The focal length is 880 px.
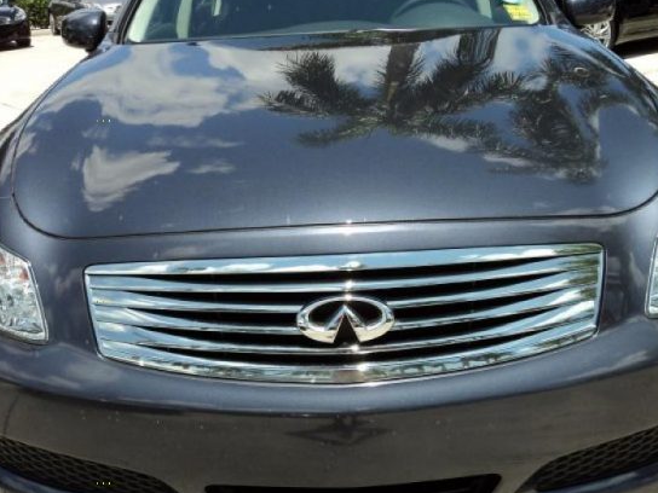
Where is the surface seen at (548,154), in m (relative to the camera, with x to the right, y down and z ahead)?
(0.45, -0.19, 1.77)

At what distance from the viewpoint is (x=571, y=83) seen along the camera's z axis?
2131 millimetres

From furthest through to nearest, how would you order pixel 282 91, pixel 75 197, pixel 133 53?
pixel 133 53, pixel 282 91, pixel 75 197

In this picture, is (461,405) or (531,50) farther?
(531,50)

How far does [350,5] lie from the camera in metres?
2.93

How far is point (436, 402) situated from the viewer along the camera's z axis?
1482 mm

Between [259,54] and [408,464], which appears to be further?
[259,54]

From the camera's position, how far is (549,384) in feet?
4.95

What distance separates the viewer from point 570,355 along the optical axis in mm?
1536

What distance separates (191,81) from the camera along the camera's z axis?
230 centimetres

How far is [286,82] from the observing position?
2.20 metres

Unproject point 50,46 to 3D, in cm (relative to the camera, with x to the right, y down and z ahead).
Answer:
(-559, -402, 1760)

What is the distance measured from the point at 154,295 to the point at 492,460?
2.20ft

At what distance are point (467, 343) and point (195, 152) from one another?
0.71 m

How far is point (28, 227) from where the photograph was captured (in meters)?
1.72

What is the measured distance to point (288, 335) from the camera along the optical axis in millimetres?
1541

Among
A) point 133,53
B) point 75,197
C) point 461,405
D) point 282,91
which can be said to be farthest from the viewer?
point 133,53

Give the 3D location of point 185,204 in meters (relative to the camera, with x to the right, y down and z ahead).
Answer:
(-0.27, -0.08, 1.67)

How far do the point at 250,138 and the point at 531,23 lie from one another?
1334mm

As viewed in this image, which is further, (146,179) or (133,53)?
(133,53)

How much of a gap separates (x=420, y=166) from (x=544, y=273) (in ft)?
1.07

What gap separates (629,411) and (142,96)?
1.39 metres

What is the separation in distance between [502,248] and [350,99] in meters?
0.64
